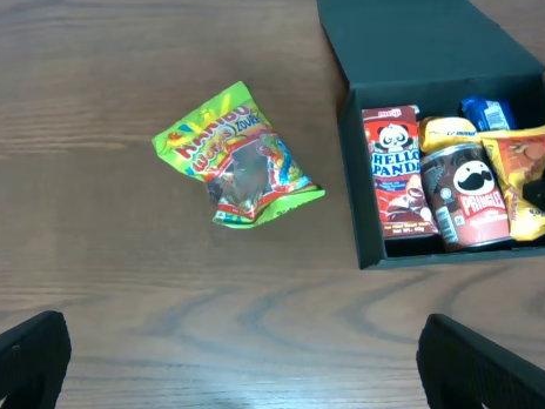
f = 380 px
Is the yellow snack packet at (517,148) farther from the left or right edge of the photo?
left
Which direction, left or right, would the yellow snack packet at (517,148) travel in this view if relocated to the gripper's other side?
left
